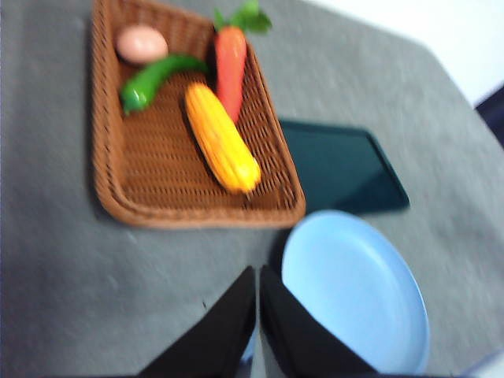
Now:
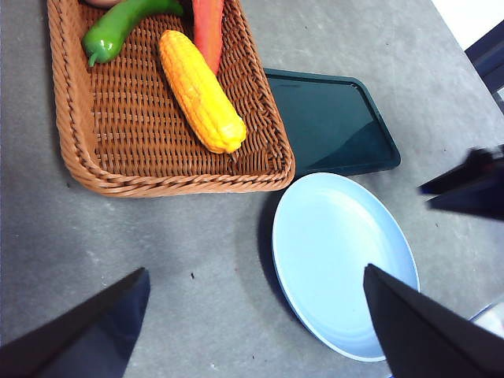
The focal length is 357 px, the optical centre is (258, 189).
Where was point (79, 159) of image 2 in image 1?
[111, 192]
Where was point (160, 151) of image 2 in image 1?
[180, 189]
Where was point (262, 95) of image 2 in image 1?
[276, 142]
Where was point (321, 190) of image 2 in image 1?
[331, 230]
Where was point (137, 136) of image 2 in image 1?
[161, 175]
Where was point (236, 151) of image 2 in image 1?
[251, 191]
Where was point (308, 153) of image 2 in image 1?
[319, 194]
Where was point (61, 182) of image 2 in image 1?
[90, 214]
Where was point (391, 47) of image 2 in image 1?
[400, 102]
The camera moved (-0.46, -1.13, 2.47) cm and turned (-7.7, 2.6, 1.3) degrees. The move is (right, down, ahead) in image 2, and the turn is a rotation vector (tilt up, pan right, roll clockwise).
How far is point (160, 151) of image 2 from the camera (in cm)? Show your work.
Match in image 1: (180, 189)
Lens distortion: small
Corrected for the turn = (180, 189) rotated by (7.7, -2.6, -1.3) degrees = (162, 142)
Disparity in y = 142 - 151 = -9 px, too small to triangulate
Estimated depth ≈ 33.6 cm
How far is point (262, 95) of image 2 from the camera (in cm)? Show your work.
Match in image 1: (276, 142)
Lens distortion: small
Corrected for the turn = (276, 142) rotated by (7.7, -2.6, -1.3) degrees = (258, 92)
Disparity in x = 258 - 262 = -4 px, too small to triangulate
Estimated depth ≈ 36.8 cm
